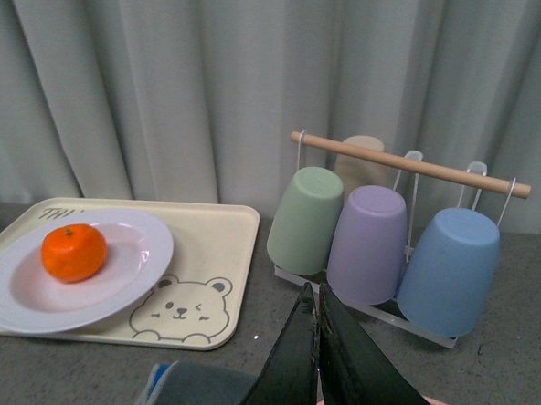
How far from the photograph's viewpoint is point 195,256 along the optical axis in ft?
1.687

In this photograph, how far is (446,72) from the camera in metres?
0.492

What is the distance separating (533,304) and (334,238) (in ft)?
0.929

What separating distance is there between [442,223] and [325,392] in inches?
10.28

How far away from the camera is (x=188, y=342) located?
39.2 cm

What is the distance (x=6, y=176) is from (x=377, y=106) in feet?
2.052

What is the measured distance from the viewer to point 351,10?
458 mm

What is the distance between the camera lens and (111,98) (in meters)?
0.534

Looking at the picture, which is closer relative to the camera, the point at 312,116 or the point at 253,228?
the point at 312,116

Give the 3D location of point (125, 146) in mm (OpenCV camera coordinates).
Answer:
(-227, -88, 574)

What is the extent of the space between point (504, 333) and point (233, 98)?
442mm

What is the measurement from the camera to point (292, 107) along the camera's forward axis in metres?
0.488

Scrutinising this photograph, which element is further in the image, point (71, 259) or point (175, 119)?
point (175, 119)

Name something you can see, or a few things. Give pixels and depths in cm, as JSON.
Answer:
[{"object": "grey cloth", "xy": [198, 392], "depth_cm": 32.4}]

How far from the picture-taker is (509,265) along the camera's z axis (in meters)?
0.497

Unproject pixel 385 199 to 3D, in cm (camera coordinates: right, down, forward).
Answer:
(10.6, -0.3, 33.6)

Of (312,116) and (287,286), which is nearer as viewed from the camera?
(287,286)

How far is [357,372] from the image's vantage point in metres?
0.068
